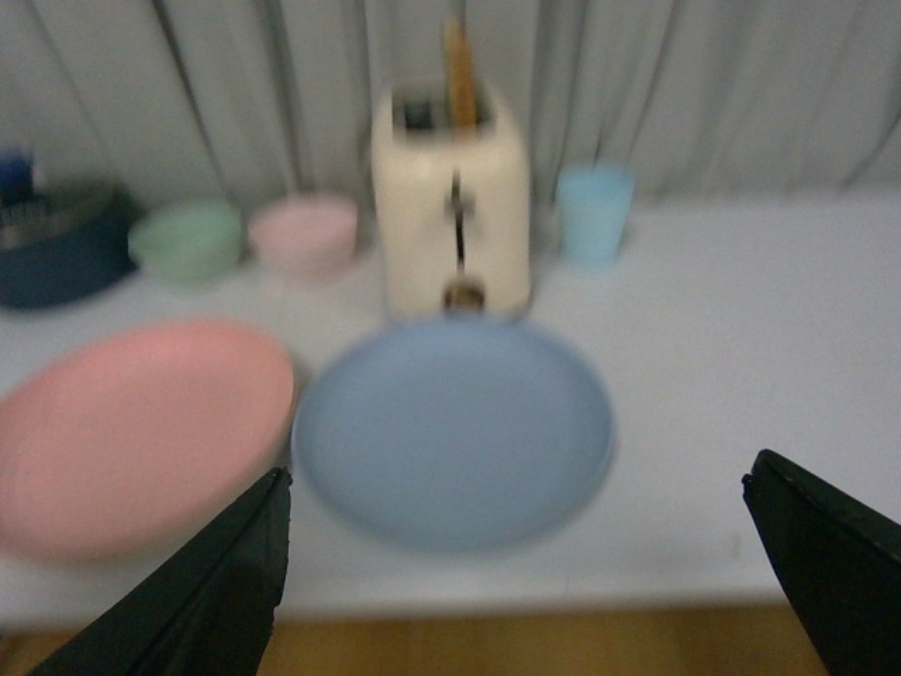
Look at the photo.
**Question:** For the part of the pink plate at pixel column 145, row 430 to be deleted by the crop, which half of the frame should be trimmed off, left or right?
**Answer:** left

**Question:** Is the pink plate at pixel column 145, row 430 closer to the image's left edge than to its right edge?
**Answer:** yes

